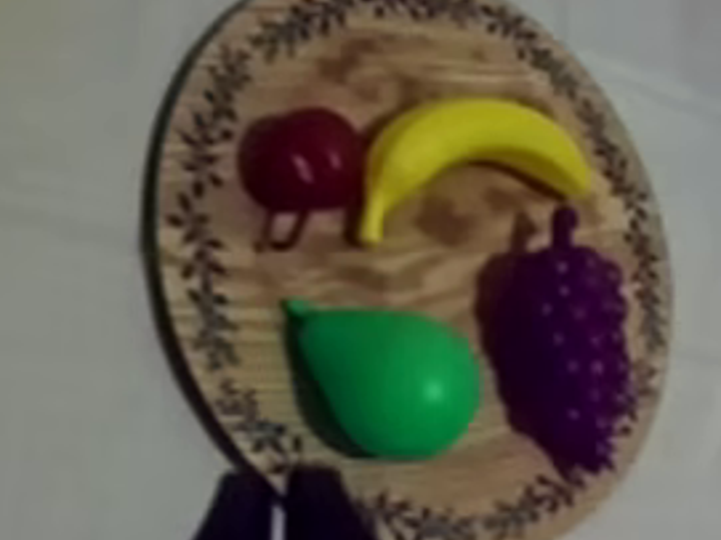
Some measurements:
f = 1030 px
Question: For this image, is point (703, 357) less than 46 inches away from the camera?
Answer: Yes.

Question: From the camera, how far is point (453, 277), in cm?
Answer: ~52.9 centimetres.

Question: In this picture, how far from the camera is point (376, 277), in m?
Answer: ~0.507 metres.

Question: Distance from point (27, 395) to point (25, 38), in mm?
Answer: ~167 millimetres.

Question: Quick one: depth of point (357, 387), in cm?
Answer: ~45.7 centimetres.

